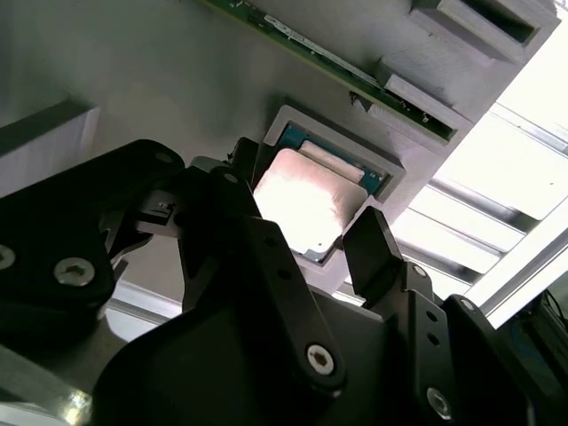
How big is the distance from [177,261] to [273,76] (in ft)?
0.358

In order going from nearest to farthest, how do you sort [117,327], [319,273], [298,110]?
[298,110]
[319,273]
[117,327]

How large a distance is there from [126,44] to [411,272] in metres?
0.134

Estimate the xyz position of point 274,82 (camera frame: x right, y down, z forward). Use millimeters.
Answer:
(-3, -51, 140)

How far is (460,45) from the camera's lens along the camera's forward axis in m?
0.128

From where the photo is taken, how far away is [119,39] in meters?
0.134

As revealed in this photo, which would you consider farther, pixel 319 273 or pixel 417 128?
pixel 319 273

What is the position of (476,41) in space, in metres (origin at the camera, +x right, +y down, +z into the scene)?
(0.064, -0.056, 0.116)

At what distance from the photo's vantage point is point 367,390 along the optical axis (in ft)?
0.226

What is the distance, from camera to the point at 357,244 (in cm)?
14.3

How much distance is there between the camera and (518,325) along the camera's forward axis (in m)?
0.891

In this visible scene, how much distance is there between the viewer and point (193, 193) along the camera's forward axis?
108 millimetres

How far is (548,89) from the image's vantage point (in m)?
0.141

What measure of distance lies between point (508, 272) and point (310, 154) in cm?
13.6

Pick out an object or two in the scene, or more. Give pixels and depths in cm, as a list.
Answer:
- cpu (306, 208): 15.1 cm

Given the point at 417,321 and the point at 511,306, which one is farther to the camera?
the point at 511,306

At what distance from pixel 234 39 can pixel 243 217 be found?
0.256 ft

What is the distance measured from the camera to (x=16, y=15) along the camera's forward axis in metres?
0.132
